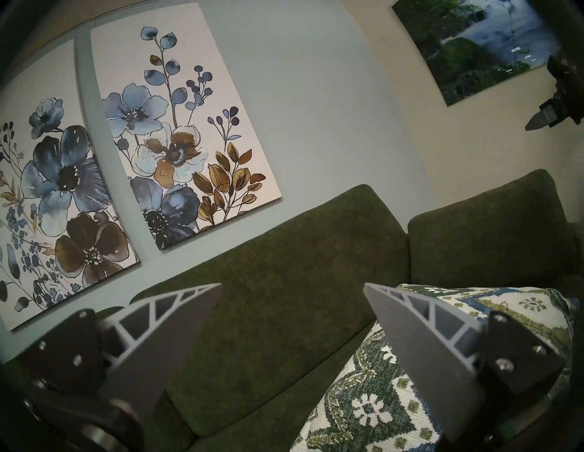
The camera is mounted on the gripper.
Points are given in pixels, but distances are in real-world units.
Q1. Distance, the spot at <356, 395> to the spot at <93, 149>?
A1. 1.193 m

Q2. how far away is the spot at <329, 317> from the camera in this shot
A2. 0.656 m

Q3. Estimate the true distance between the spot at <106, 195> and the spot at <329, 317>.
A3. 0.972 m

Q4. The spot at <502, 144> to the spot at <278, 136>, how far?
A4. 1.343 m

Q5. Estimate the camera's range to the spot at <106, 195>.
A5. 0.808 m

